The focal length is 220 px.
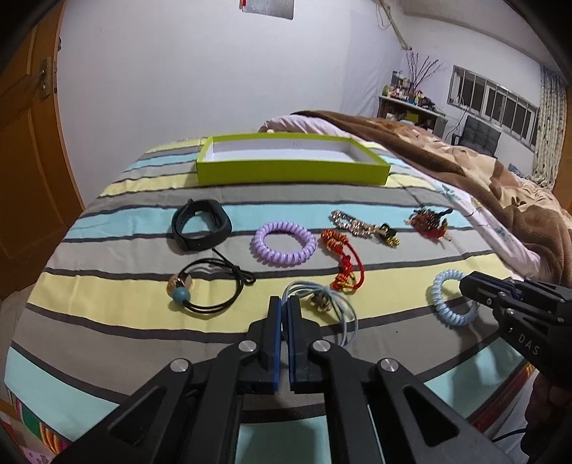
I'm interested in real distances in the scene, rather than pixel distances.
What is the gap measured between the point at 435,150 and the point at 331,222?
34.53 inches

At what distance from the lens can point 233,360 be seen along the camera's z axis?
0.212 feet

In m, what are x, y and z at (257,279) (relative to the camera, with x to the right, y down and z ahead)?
(-0.019, 0.026, 0.164)

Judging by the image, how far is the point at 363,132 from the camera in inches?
25.54

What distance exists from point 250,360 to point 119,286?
14.5 centimetres

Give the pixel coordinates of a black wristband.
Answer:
(200, 228)

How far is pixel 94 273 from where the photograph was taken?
147 mm

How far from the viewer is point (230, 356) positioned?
0.218 ft

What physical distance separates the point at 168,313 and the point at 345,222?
0.18 metres

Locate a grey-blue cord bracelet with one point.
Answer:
(348, 314)

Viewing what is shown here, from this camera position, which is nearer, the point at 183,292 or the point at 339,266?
the point at 183,292

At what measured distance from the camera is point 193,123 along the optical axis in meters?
1.06

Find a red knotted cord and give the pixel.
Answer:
(343,260)

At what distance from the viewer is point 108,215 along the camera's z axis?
0.698 ft

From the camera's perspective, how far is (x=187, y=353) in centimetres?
11.4

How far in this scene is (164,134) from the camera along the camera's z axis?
1.00m

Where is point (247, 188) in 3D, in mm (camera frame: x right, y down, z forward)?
(-44, -71, 266)

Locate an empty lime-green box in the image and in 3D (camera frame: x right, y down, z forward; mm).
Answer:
[293, 171], at (14, -96, 273)

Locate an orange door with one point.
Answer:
(25, 160)

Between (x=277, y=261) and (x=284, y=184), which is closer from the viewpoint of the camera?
(x=277, y=261)

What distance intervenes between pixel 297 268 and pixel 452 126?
272.5 centimetres

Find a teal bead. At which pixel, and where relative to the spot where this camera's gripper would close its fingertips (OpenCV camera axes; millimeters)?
[180,296], offset (-69, 0, 4)

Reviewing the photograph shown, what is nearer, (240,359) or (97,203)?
(240,359)
